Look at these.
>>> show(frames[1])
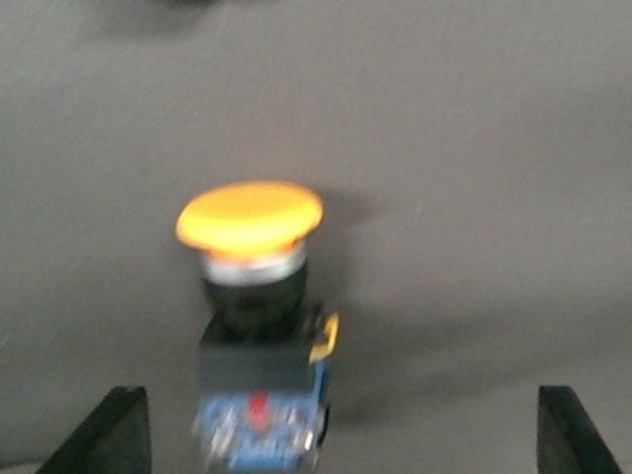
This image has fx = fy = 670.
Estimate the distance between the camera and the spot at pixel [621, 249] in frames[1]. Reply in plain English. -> Estimated at 7.9 inches.
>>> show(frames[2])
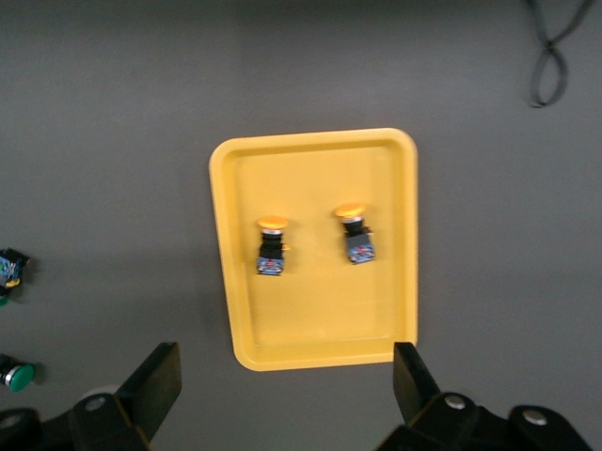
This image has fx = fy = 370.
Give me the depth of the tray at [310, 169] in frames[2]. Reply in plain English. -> Estimated at 19.7 inches.
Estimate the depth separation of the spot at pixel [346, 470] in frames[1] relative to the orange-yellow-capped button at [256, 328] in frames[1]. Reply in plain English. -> Around 1.8 inches, I think.
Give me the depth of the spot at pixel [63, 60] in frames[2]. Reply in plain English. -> 18.4 inches or so.
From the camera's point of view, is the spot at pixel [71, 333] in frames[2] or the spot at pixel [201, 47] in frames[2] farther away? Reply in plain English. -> The spot at pixel [71, 333] in frames[2] is deeper.
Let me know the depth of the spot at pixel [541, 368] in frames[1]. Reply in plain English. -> The camera is 8.5 inches from the spot at pixel [541, 368] in frames[1].
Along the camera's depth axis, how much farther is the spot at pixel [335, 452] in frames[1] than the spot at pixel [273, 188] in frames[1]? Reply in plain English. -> Roughly 1.3 inches.
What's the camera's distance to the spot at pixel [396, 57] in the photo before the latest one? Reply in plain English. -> Approximately 7.5 inches.
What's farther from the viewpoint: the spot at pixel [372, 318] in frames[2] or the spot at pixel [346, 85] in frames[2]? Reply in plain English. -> The spot at pixel [372, 318] in frames[2] is deeper.
